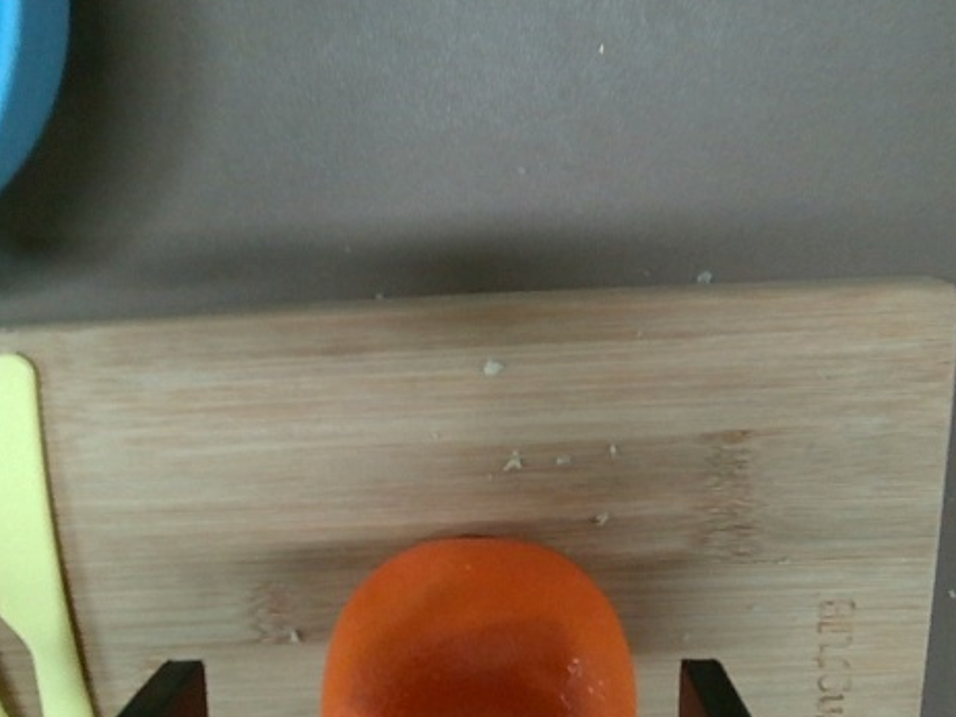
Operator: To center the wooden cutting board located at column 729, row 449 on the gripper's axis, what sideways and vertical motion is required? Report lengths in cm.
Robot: 7.0 centimeters right and 4.0 centimeters up
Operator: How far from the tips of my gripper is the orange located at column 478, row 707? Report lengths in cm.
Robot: Around 0.9 centimeters
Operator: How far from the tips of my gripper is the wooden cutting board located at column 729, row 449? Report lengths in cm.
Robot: Around 9.1 centimeters
